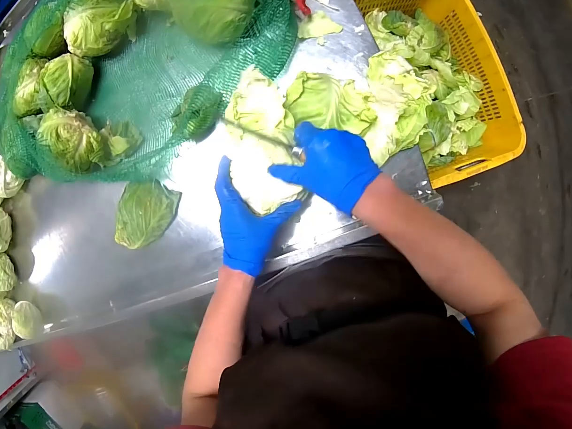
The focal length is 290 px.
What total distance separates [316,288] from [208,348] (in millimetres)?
167

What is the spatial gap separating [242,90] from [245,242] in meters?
0.230

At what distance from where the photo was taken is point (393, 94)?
15.04 inches

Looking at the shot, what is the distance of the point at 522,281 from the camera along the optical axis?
4.302 ft

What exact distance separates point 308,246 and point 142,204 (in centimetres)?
30.2

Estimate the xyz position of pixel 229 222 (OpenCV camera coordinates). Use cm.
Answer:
(-7.6, 1.0, 38.6)

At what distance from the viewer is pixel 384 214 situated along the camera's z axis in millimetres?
296

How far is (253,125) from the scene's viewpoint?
1.454 ft

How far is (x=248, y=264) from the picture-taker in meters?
0.377

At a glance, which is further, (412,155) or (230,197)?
(412,155)

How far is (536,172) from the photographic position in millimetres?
1130

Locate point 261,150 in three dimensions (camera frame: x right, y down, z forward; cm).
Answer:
(-3.2, -8.3, 37.2)

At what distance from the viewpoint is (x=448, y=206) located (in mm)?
1233

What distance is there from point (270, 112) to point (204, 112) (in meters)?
0.115

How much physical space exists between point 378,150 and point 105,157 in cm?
50.1

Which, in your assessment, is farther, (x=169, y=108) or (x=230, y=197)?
(x=169, y=108)

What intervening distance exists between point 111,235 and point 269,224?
0.383 meters

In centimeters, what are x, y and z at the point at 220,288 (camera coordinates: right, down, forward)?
(-9.2, 10.1, 38.7)

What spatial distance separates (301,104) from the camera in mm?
461

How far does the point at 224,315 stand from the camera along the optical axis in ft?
1.189

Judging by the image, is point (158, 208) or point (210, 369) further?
point (158, 208)
